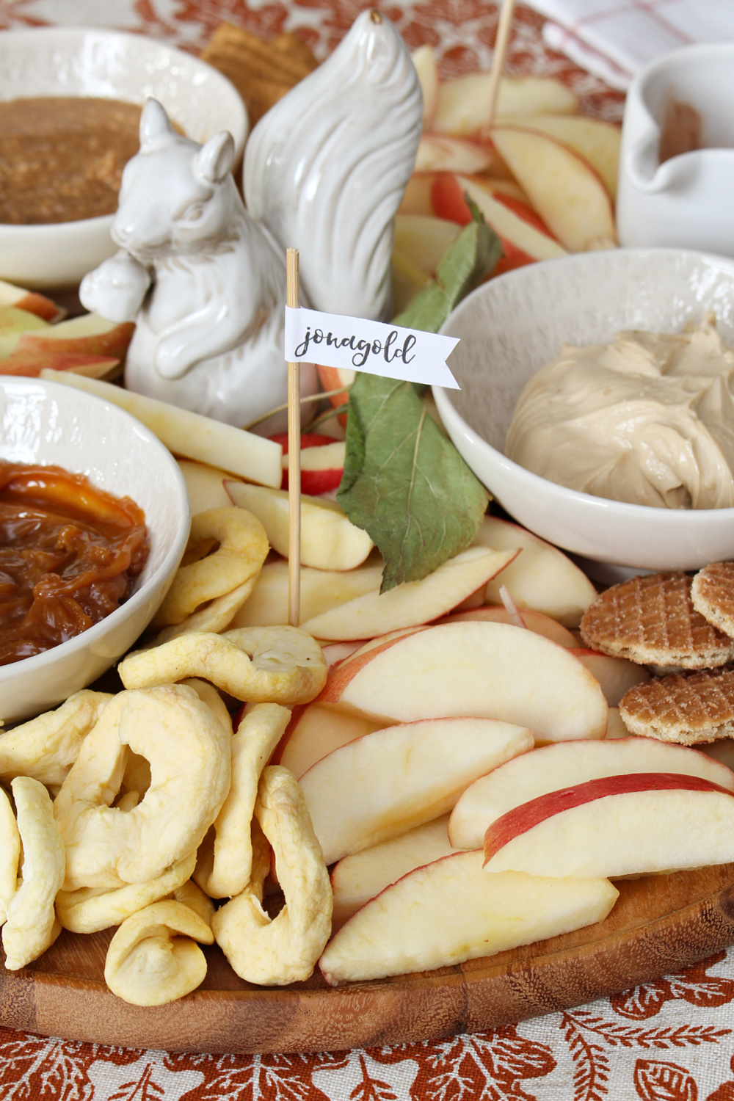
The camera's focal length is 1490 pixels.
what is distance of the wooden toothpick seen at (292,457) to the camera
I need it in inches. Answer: 16.4
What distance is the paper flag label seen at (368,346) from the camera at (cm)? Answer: 39.6
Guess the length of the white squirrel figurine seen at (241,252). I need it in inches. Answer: 5.5
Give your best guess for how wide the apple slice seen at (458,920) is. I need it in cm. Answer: 2.5
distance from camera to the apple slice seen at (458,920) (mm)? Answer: 364
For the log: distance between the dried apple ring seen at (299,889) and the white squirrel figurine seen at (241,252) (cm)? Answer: 20.6
